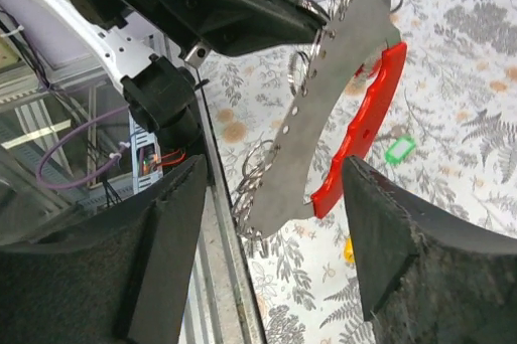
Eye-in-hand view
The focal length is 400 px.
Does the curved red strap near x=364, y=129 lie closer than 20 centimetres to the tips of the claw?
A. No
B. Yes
B
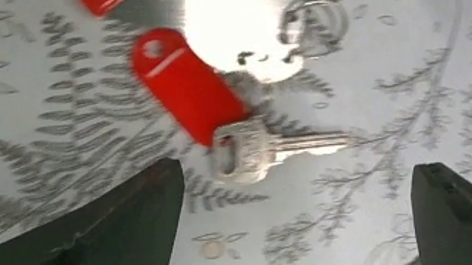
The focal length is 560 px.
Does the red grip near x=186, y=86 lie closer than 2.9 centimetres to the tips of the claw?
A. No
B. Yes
A
